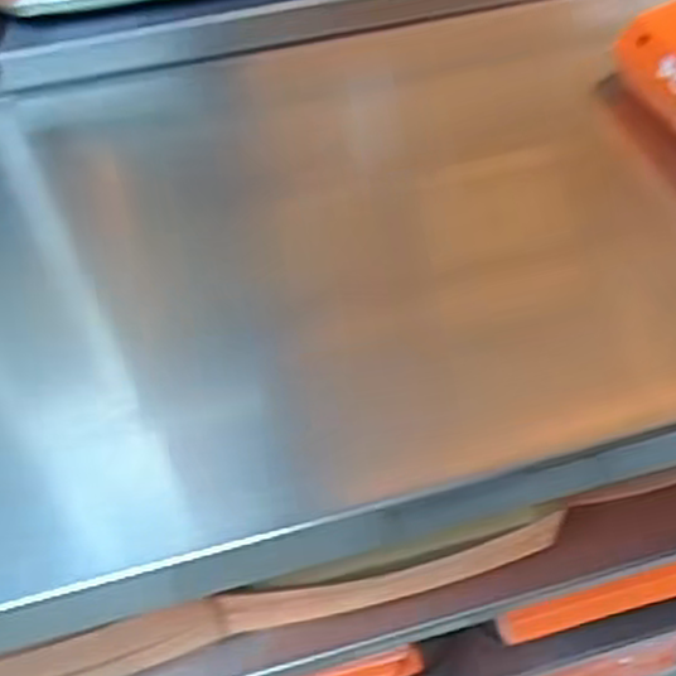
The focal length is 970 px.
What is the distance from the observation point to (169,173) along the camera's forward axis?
687mm

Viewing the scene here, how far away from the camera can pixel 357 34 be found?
0.68 metres

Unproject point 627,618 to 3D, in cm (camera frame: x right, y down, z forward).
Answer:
(26.5, 25.3, 87.4)

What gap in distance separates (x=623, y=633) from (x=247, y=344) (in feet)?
1.41

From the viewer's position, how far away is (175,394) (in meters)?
0.91

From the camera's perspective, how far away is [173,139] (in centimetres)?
69.5

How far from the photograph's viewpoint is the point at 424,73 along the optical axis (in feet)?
2.17

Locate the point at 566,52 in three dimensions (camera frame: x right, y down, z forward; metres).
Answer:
(0.166, -0.207, 0.676)

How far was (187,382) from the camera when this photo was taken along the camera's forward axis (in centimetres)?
89.5

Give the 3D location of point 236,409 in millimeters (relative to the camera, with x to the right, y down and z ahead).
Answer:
(-91, 64, 932)

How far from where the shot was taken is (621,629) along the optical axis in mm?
878

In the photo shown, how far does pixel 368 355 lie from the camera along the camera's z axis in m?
0.89

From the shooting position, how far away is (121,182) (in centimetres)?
66.8
